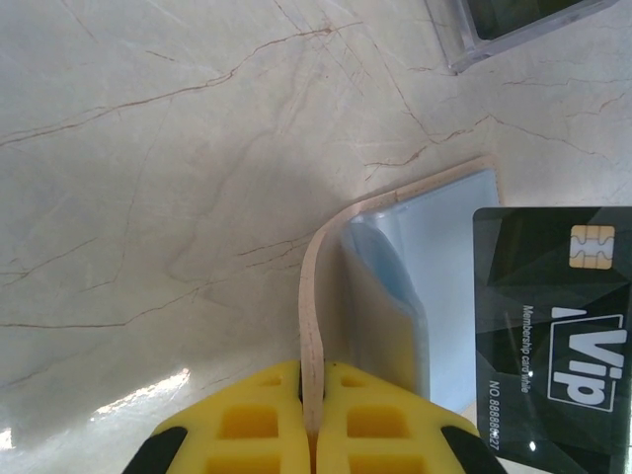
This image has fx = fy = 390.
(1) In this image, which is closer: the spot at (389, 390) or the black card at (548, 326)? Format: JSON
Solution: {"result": "spot at (389, 390)"}
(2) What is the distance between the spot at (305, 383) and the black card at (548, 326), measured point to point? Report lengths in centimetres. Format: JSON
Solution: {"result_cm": 7.2}
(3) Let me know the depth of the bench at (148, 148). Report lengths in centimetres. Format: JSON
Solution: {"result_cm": 10.0}
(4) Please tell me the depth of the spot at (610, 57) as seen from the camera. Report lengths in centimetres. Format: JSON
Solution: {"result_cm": 20.4}
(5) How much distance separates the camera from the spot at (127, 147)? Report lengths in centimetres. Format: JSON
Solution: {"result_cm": 9.8}
